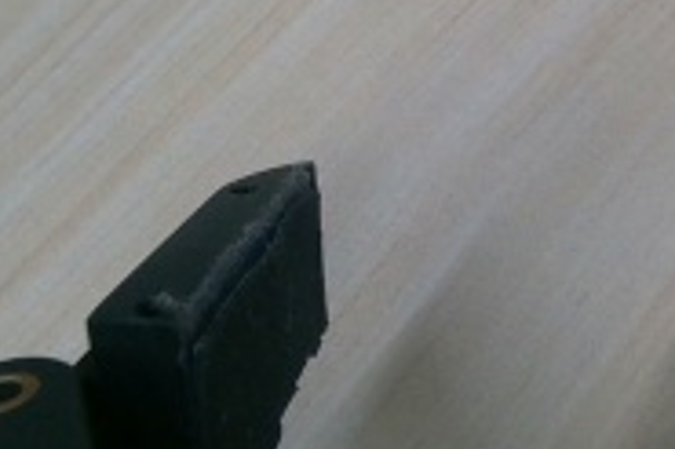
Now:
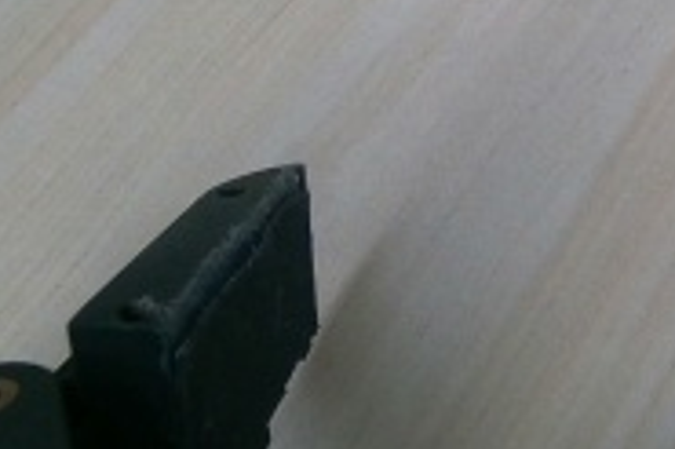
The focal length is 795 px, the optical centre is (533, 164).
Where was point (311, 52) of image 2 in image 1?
[486, 52]
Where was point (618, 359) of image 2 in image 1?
out of view
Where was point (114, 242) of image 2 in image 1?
hidden
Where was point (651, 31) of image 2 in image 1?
out of view
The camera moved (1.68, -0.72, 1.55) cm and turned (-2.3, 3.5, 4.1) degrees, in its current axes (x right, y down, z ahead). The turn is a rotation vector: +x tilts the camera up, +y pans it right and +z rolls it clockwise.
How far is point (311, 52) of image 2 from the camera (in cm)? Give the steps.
Same point in image 1: (486, 52)
Lens distortion: small
With the camera's turn undone = (486, 52) rotated by (2.3, -3.5, -4.1) degrees = (427, 24)
Parallax in x = 427 - 311 = 116 px
Pixels from centre = 427 - 533 = -106 px
Depth = (focal length × move right - pixels from centre × move ahead) / parallax = (795 × 1.68 - (-106) × 1.55) / 116 = (1335.6 - (-164.3)) / 116 = 1499.9 / 116 = 12.9 cm
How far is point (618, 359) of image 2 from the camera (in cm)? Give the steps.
Same point in image 1: out of view, so can't triangulate
Depth ≈ 11.0 cm
